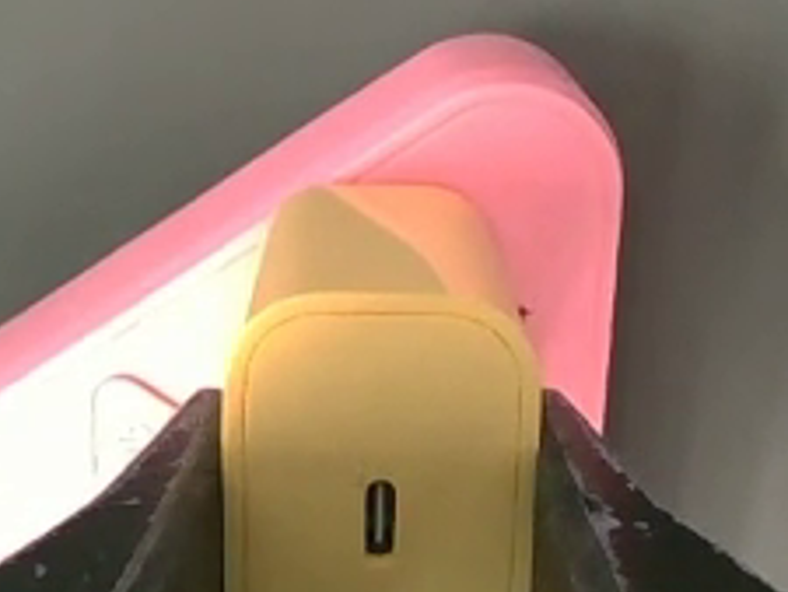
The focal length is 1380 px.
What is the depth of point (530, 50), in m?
0.173
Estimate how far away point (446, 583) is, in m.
0.091
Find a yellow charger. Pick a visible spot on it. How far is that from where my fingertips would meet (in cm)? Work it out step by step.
Where the fingertips would meet: pixel (385, 415), depth ≈ 14.9 cm
Yellow charger: pixel (386, 401), depth ≈ 11.7 cm
Ahead = object depth - fingertip depth = 11.7 - 14.9 = -3.2 cm
Right of the fingertips ≈ 0.1 cm
Down from the fingertips ≈ -0.6 cm
Total distance = sqrt(ahead^2 + right^2 + down^2) = sqrt((-3.2)^2 + 0.1^2 + (-0.6)^2) = 3.3 cm
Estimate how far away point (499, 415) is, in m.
0.117
